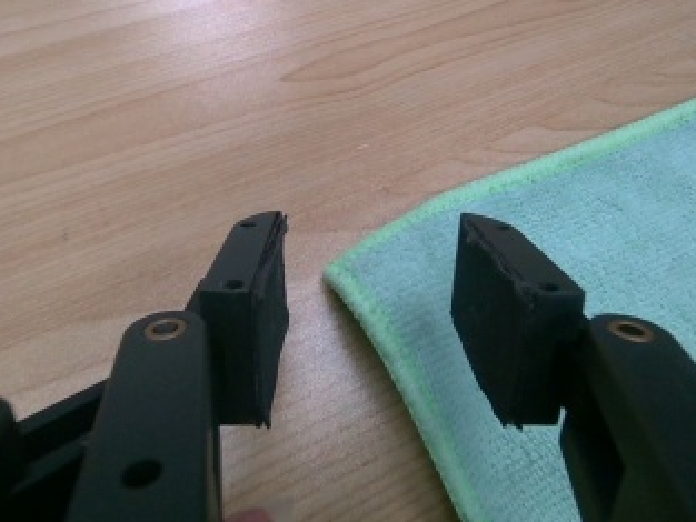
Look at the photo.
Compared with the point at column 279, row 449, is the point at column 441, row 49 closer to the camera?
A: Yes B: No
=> B
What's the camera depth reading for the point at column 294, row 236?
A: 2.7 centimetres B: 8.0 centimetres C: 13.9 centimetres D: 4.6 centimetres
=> C
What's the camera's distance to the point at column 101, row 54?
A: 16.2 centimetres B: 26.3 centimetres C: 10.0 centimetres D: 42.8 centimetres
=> A
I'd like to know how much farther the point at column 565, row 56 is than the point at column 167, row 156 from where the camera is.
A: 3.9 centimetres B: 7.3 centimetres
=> A
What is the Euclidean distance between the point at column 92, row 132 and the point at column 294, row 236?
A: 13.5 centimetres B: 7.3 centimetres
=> B
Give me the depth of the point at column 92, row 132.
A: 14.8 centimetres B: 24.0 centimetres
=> A
